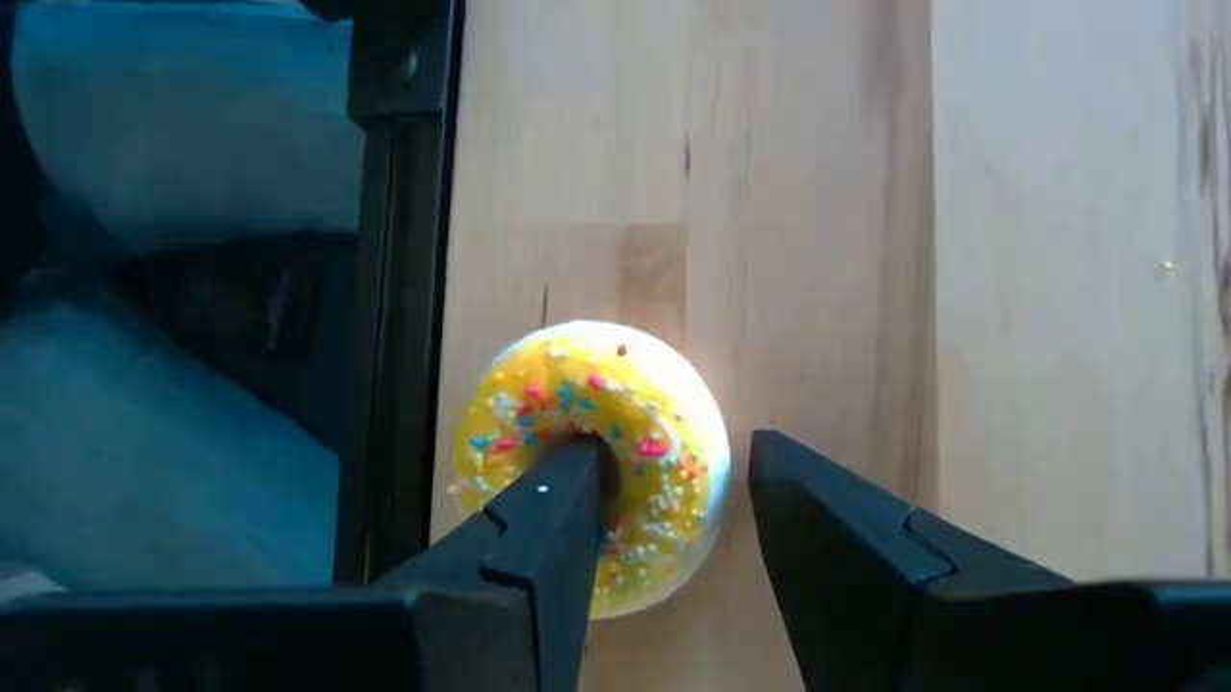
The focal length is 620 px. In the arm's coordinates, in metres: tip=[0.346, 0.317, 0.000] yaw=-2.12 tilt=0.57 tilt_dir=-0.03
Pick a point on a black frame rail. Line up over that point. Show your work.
Black frame rail: at (395, 289)
Where the gripper would land: (687, 452)
Gap right in the image ≈ -0.057 m
Gap up in the image ≈ 0.031 m
Image right, in the arm's axes = (cos(yaw), sin(yaw)) = (cos(-2.12), sin(-2.12)) = (-0.522, -0.853)
Image up, in the arm's axes = (-sin(yaw), cos(yaw)) = (0.853, -0.522)
Move = gap right · image right + gap up · image up = -0.057 · (-0.522, -0.853) + 0.031 · (0.853, -0.522) = (0.056, 0.032) m
New position = tip + move = (0.346, 0.317) + (0.056, 0.032) = (0.402, 0.349) m
Length of the move = √(0.056² + 0.032²) = 0.064 m
Lined up before moving (within 0.02 m)? 0.064 ≥ 0.02, so no
